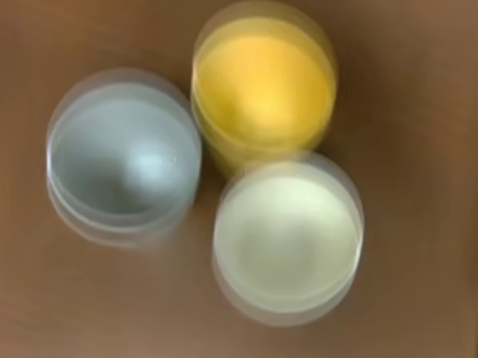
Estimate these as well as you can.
1. What gripper opening do I need for the container located at (125, 148)?
7.7 cm
2. How long is the container located at (125, 148) in reality?
12.0 cm
3. Checking: how far is the container located at (125, 148) from my camera right now?
31.0 cm
4. Please give distance of the yellow cup located at (261, 63) from the container located at (125, 148).
9.5 cm
